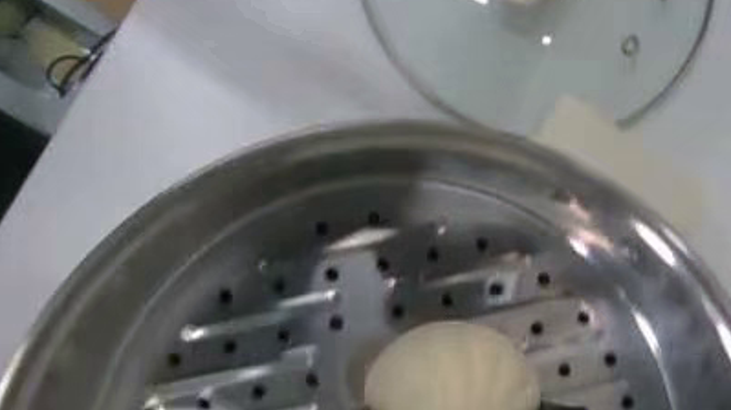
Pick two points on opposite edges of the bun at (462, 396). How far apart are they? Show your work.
Actual size ≈ 6.8 cm
Opposite edges: (365, 399), (539, 395)
Apparent size = √((539 - 365)² + (399 - 395)²) = 174 px
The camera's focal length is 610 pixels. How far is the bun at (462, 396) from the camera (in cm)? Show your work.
Distance from the camera = focal length · actual size / apparent size = 610 · 6.8 / 174 = 23.8 cm
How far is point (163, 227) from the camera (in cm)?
23.1
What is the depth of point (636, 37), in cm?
46.6
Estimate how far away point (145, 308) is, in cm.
25.9
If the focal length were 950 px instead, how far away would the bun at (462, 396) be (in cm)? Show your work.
Distance from the camera = focal length · actual size / apparent size = 950 · 6.8 / 174 = 37.1 cm
